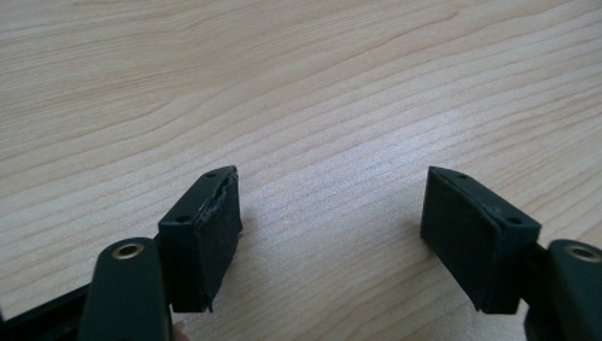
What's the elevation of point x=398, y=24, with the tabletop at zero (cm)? around 0.0 cm
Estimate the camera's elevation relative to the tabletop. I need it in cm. around 10.2 cm
